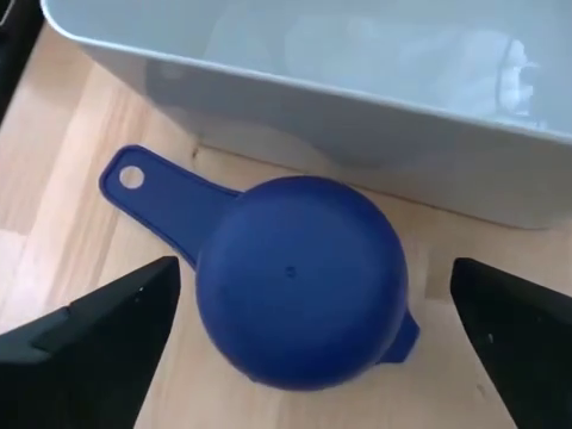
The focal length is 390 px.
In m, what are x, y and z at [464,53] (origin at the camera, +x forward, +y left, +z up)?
(0.167, -0.078, 0.071)

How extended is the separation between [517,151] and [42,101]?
0.743 feet

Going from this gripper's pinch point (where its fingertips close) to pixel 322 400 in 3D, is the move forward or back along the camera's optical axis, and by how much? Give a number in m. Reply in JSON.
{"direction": "forward", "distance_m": 0.033}

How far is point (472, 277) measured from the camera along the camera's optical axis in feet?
0.32

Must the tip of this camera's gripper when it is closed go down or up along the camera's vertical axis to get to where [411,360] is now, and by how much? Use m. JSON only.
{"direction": "down", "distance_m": 0.035}

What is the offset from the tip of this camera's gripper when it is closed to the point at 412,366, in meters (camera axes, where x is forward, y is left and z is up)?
(0.031, -0.036, -0.037)

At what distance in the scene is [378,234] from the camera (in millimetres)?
111

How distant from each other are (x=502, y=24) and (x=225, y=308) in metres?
0.17

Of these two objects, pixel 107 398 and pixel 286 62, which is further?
pixel 286 62

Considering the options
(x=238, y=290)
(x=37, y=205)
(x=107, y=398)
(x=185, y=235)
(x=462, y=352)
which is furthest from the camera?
(x=37, y=205)

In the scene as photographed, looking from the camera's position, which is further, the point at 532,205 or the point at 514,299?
the point at 532,205

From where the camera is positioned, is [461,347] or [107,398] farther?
[461,347]

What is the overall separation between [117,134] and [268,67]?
0.08m

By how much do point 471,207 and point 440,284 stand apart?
0.03 metres

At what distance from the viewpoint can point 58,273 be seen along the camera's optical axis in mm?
177

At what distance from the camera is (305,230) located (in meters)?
0.11

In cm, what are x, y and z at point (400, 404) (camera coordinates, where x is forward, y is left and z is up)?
(13.8, -4.1, -6.8)

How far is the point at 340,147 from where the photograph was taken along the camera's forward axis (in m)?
0.12

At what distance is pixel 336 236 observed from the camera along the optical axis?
0.11 metres

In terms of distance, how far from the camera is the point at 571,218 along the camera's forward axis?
0.12 metres

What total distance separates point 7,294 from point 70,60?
128mm

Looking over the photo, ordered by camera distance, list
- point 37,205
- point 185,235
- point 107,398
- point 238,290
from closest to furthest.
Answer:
point 107,398
point 238,290
point 185,235
point 37,205

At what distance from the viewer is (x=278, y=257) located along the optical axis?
10.9 cm

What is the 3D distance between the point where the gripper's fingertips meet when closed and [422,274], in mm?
58

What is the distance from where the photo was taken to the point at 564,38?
0.16m

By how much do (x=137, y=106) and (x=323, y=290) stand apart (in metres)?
0.14

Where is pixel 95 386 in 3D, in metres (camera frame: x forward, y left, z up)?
(0.066, 0.033, -0.030)
